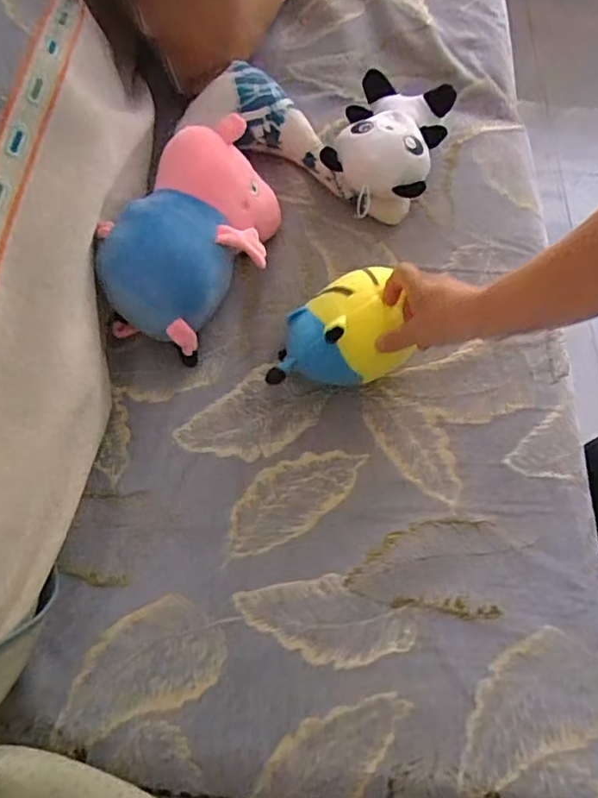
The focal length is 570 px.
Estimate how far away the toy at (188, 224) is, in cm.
66.7
